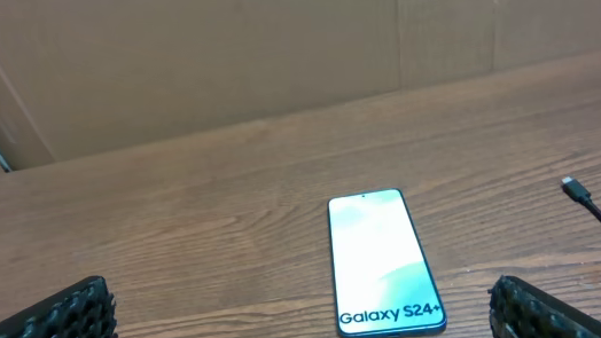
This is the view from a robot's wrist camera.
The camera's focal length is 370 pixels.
Compute the depth of the spot at pixel 16,288 in camera coordinates.
a) 78 millimetres
b) 378 millimetres
c) 132 millimetres
d) 223 millimetres
Answer: b
Which one is closer to the lens, the spot at pixel 579,251 or the spot at pixel 360,36, in this image?
a) the spot at pixel 579,251
b) the spot at pixel 360,36
Answer: a
If I'm looking through this camera, how far away is the spot at pixel 112,75?
a) 606 millimetres
b) 306 millimetres
Answer: a
Measured from the camera, is the spot at pixel 410,329 farther than the spot at pixel 163,119?
a) No
b) Yes
Answer: a
What's the straight distance from the spot at pixel 579,251 over to the spot at pixel 410,329?
a) 150 millimetres
b) 100 millimetres
c) 337 millimetres
d) 225 millimetres
Answer: a
